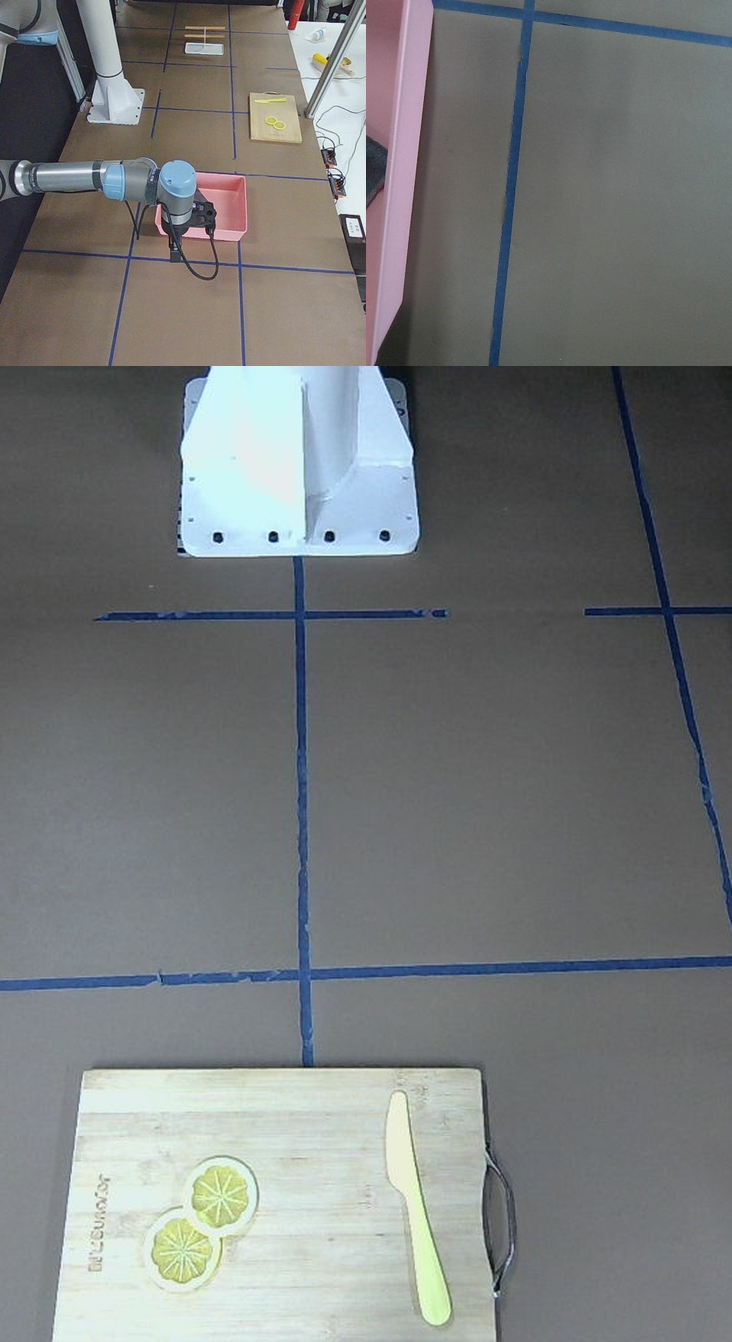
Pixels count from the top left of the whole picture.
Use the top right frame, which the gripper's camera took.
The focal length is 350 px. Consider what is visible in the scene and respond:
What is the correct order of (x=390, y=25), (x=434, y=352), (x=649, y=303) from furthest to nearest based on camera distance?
1. (x=649, y=303)
2. (x=434, y=352)
3. (x=390, y=25)

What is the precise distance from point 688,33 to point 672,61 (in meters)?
0.032

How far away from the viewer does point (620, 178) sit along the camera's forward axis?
0.366 metres

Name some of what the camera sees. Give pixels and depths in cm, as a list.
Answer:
- bin wall (404, 191): 29.7 cm

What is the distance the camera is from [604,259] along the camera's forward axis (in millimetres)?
371

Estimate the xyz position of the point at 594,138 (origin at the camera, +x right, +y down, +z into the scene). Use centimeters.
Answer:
(4.6, -4.5, 36.0)

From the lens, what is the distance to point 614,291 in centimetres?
37.4

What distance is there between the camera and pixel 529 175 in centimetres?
35.5

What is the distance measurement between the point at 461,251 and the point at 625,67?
24.9 centimetres

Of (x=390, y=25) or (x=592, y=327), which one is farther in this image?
(x=592, y=327)

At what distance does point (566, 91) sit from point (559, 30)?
0.059 metres

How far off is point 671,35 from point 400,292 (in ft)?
1.207

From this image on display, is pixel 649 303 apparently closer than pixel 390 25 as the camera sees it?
No

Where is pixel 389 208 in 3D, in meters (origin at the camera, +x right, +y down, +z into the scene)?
(-0.115, 0.019, 0.251)

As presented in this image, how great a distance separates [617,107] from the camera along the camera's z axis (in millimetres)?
360

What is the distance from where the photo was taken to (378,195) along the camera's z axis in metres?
0.340

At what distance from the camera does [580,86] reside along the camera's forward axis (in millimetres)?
354

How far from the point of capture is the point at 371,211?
13.40 inches
